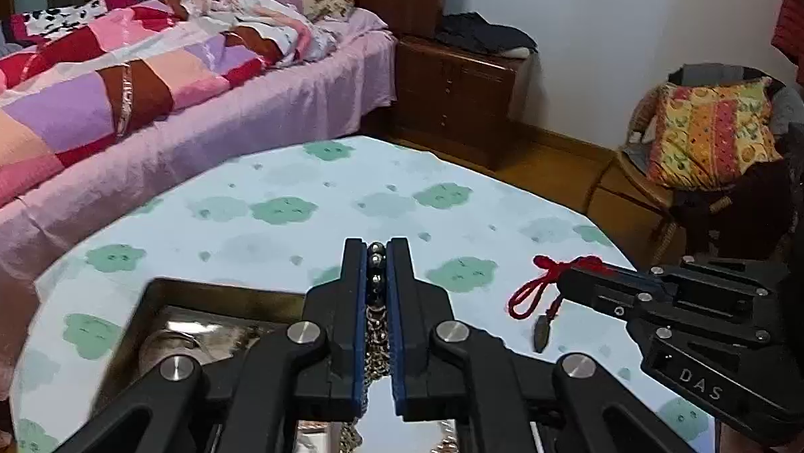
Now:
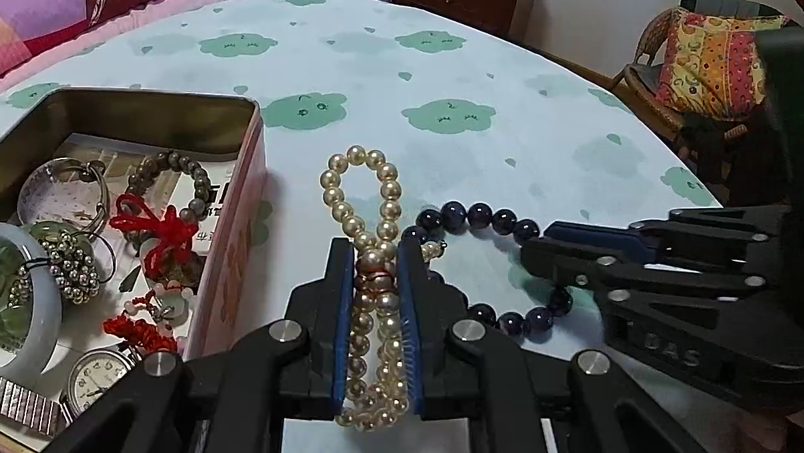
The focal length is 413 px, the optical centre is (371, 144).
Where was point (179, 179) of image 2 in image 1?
hidden
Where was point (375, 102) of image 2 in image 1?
hidden
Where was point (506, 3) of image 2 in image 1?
[503, 91]
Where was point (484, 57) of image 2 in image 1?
[487, 208]
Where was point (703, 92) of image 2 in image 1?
[691, 166]
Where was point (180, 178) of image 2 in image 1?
hidden
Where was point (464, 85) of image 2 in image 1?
[472, 241]
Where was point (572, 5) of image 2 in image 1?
[566, 82]
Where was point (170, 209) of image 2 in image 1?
hidden
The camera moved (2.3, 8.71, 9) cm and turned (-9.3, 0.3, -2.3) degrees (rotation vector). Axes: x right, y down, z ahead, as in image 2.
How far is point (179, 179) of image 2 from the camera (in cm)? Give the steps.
Same point in image 1: hidden, so can't triangulate
Estimated depth ≈ 21.9 cm
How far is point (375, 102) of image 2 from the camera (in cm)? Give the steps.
Same point in image 1: hidden, so can't triangulate
Estimated depth ≈ 30.5 cm
